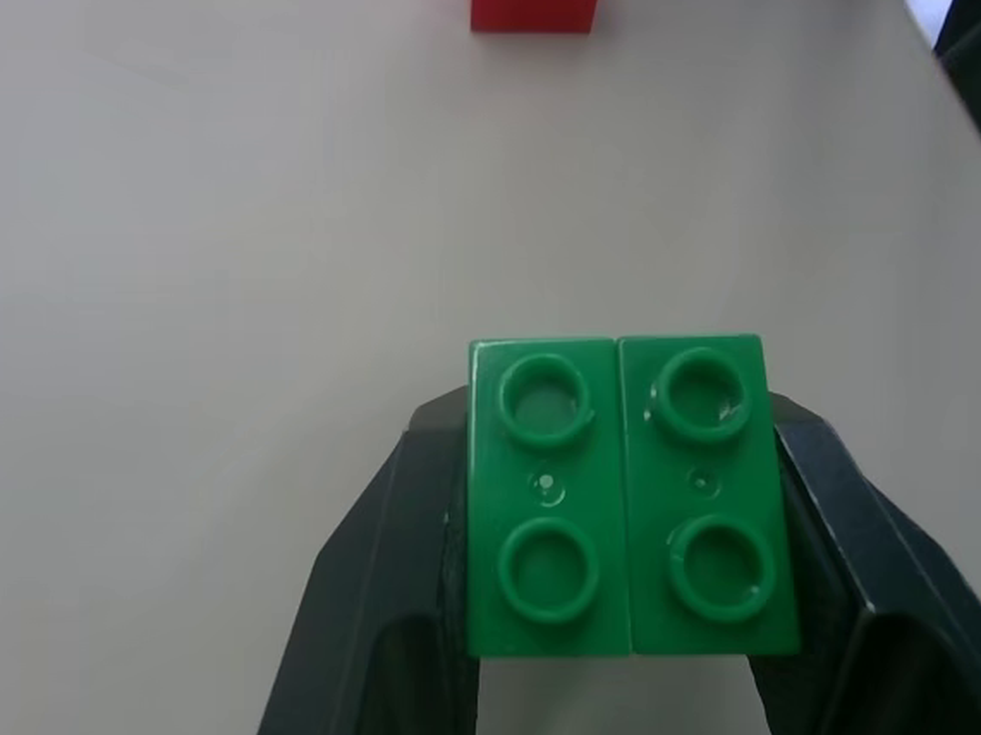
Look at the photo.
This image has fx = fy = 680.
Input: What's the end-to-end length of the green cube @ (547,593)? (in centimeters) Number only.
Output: 3.4
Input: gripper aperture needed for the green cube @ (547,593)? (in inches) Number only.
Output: 0.7
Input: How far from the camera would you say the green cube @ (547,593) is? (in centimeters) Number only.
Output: 6.9
